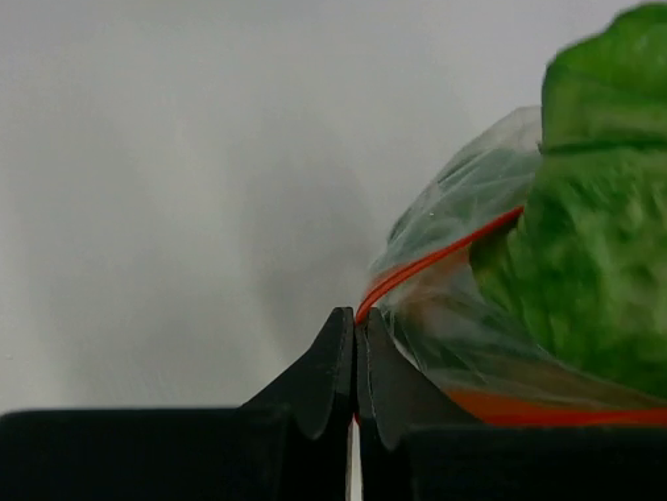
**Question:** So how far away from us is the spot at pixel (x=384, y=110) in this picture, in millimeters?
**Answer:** Around 365 millimeters.

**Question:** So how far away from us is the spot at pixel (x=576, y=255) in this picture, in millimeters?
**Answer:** Around 105 millimeters.

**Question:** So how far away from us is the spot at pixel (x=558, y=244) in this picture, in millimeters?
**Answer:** Around 108 millimeters.

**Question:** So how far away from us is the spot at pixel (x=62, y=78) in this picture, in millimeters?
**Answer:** Around 286 millimeters.

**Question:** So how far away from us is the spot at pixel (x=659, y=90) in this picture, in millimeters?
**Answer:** Around 97 millimeters.

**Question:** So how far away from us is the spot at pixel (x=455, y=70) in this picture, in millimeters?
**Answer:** Around 400 millimeters.

